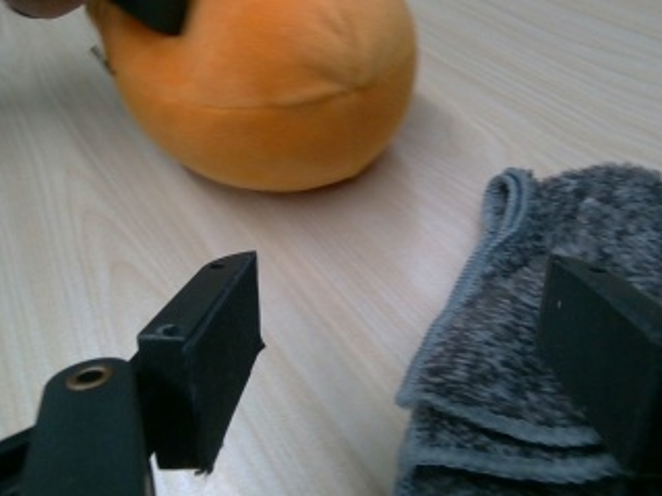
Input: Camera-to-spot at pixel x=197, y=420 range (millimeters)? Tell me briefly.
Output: About 69 mm.
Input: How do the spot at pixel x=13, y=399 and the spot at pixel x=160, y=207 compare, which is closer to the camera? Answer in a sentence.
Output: I'd say the spot at pixel x=13, y=399.
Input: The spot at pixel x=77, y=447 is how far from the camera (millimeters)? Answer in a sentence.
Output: The camera is 53 mm from the spot at pixel x=77, y=447.
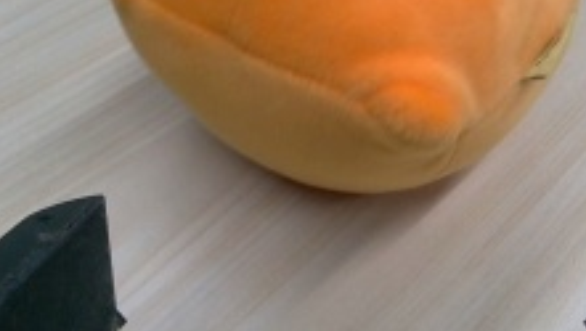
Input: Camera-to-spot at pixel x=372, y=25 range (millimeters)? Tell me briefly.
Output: About 121 mm.
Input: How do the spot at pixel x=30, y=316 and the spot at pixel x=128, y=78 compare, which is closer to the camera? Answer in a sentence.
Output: I'd say the spot at pixel x=30, y=316.
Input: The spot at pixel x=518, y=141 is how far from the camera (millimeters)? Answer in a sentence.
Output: The camera is 208 mm from the spot at pixel x=518, y=141.
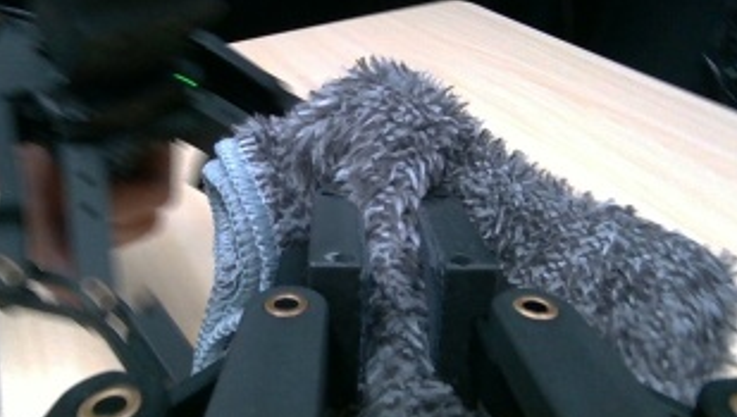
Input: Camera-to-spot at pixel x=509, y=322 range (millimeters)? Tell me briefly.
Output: About 67 mm.
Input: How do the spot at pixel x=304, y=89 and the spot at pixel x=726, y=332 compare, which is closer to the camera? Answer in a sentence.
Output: I'd say the spot at pixel x=726, y=332.
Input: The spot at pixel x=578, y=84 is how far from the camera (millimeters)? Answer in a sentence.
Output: The camera is 527 mm from the spot at pixel x=578, y=84.
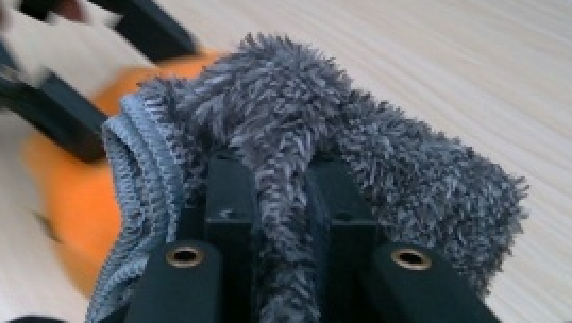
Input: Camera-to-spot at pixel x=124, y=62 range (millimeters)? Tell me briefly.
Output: About 325 mm.
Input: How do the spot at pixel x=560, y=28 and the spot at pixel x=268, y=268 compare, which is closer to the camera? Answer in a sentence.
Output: I'd say the spot at pixel x=268, y=268.
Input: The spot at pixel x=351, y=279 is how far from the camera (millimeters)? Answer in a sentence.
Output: The camera is 76 mm from the spot at pixel x=351, y=279.
